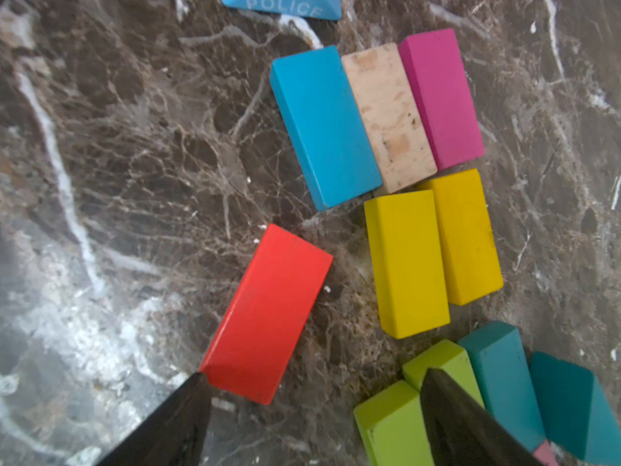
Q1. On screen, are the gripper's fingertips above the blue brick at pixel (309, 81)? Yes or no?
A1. No

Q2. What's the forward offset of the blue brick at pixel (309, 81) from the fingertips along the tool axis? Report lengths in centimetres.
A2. 6.2

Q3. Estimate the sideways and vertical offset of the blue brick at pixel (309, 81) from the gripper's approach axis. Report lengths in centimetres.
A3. left 0.5, up 9.2

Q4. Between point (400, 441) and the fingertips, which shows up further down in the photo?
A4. Point (400, 441)

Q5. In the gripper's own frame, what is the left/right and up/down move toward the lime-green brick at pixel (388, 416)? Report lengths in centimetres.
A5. right 3.0, down 3.1

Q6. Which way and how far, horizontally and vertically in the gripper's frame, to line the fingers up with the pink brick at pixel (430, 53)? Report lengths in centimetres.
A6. right 5.2, up 10.4

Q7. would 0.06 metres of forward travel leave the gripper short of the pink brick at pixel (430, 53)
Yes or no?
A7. Yes

